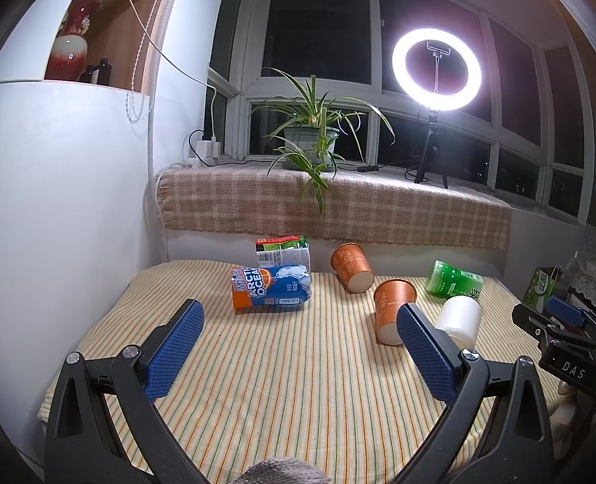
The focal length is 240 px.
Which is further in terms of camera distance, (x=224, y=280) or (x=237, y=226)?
(x=237, y=226)

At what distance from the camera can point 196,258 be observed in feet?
1.741

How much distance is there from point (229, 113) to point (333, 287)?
1010mm

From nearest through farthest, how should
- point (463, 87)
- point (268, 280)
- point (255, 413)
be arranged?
point (255, 413) → point (268, 280) → point (463, 87)

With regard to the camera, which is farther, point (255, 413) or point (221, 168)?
point (221, 168)

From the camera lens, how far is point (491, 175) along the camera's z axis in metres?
1.110

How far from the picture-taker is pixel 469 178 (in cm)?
115.9

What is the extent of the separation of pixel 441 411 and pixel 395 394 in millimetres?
66

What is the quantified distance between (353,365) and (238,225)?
0.362m

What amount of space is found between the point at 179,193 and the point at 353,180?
37.8 centimetres

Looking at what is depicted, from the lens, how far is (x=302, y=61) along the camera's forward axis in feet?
3.178

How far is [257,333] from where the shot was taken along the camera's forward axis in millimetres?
314

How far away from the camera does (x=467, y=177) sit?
1158mm

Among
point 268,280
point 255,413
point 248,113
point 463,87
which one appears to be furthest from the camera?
point 248,113

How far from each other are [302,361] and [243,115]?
3.733 feet

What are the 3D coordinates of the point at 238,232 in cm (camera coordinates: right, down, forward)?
(-13.0, -2.0, 50.6)

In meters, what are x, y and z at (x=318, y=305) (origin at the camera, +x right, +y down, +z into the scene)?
(0.034, 0.106, 0.381)

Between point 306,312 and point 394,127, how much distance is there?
3.715 ft

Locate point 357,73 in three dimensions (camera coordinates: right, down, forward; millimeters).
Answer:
(313, -878, 969)

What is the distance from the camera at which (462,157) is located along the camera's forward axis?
1.117 metres

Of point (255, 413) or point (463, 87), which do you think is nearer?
point (255, 413)

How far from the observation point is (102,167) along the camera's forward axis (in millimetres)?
301

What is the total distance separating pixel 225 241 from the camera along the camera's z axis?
51.3 centimetres
